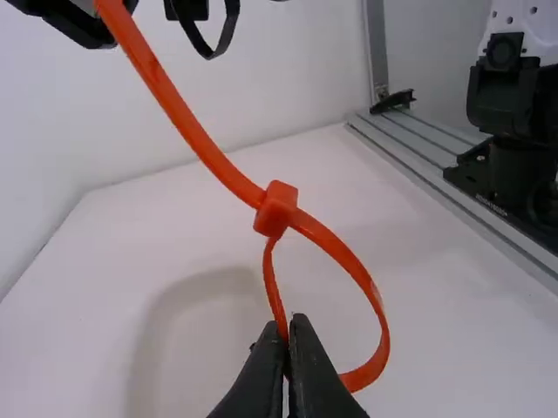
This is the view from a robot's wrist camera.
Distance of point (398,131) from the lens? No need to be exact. around 26 inches
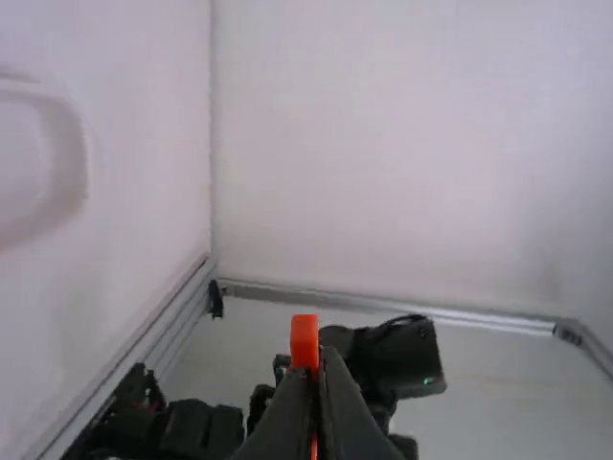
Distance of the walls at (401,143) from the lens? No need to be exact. around 35 inches
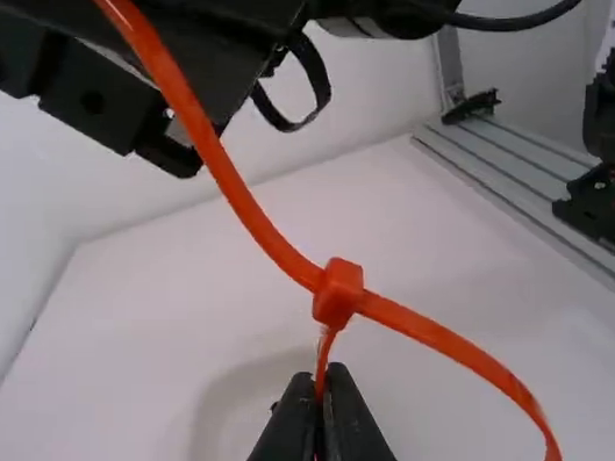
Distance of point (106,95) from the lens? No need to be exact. around 5 inches
